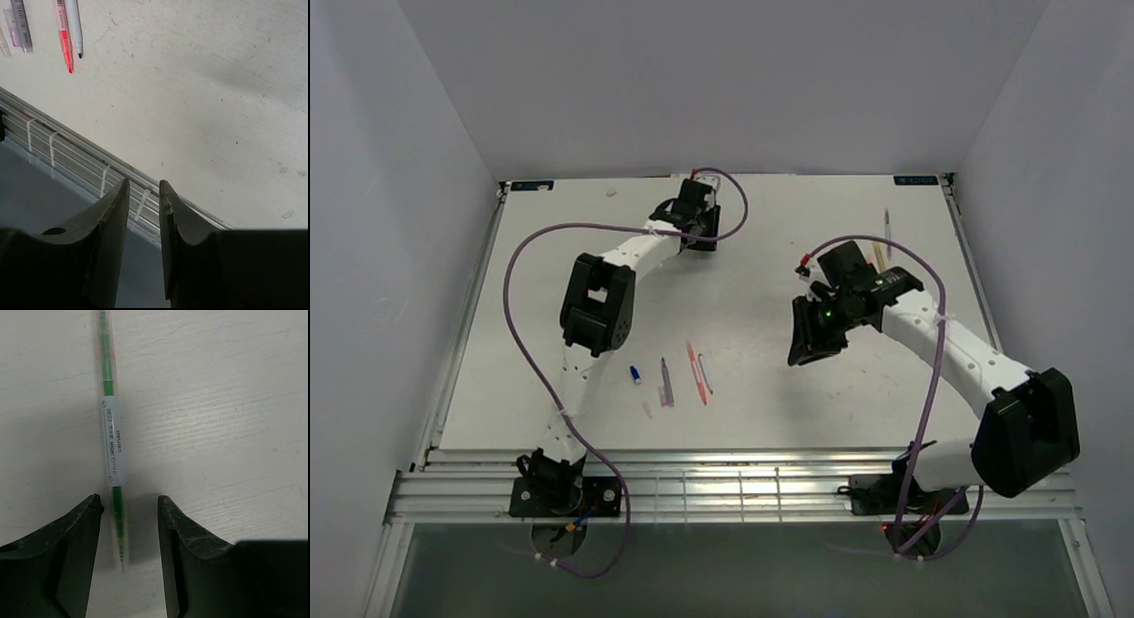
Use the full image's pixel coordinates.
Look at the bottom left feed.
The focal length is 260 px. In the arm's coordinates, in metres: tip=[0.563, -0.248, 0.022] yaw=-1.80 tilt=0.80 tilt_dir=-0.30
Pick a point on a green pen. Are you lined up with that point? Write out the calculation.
Green pen: at (111, 437)
Spot straight below the gripper: (128, 500)
Offset right in the picture ≈ -0.009 m
Offset up in the picture ≈ 0.036 m
Picture right, in the arm's axes = (cos(yaw), sin(yaw)) = (cos(-1.80), sin(-1.80)) = (-0.227, -0.974)
Picture up, in the arm's axes = (-sin(yaw), cos(yaw)) = (0.974, -0.227)
Move = offset right * picture right + offset up * picture up = -0.009 * (-0.227, -0.974) + 0.036 * (0.974, -0.227) = (0.037, 0.001) m
Goal = tip + move = (0.563, -0.248) + (0.037, 0.001) = (0.600, -0.247) m
Length of the move = sqrt(0.037^2 + 0.001^2) = 0.037 m
Lined up (within 0.02 m)? 0.037 >= 0.02, so no
